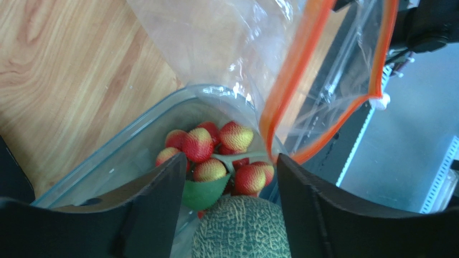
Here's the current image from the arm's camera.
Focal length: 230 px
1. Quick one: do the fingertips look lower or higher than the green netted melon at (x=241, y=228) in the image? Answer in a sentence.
In the image, the fingertips appear higher than the green netted melon at (x=241, y=228).
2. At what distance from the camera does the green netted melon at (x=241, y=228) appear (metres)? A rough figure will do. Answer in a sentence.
In this image, the depth of the green netted melon at (x=241, y=228) is roughly 0.23 meters.
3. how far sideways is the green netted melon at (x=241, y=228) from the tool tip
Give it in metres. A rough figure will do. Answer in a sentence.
The lateral offset of the green netted melon at (x=241, y=228) from the gripper fingertips is 0.01 meters right.
